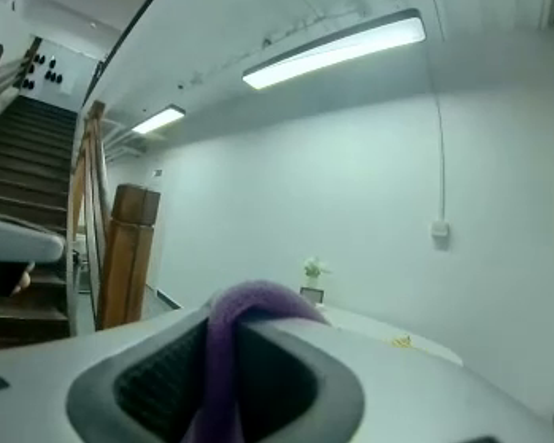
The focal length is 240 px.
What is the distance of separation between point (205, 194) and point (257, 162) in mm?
824

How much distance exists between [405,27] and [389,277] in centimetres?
136.4

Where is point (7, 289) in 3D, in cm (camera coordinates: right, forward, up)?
(-26.3, 14.5, -8.1)

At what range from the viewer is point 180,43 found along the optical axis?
1.520 metres

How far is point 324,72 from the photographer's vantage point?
6.156ft

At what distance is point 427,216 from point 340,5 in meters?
1.375

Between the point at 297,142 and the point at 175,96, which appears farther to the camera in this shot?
the point at 175,96

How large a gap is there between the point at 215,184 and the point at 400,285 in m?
2.021

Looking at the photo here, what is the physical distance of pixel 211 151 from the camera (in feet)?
8.894

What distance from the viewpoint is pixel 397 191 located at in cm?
151.0

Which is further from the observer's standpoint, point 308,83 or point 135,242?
point 308,83

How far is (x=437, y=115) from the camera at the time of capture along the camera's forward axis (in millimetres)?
1372

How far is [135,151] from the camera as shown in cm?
395.0

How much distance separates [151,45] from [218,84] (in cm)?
84.0

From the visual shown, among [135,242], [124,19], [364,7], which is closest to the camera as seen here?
[135,242]

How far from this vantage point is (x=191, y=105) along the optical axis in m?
2.714

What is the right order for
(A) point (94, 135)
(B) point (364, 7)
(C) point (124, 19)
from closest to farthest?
(B) point (364, 7), (A) point (94, 135), (C) point (124, 19)

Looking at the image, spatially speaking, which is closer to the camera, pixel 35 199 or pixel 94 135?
pixel 35 199

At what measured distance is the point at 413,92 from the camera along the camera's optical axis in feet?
4.788

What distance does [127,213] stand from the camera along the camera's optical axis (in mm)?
801

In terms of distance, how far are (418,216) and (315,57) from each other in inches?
44.16

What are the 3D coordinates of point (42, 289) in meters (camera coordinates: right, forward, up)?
(-1.436, 1.049, -0.488)

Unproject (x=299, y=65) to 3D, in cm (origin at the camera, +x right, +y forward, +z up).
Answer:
(17.4, 132.7, 95.3)
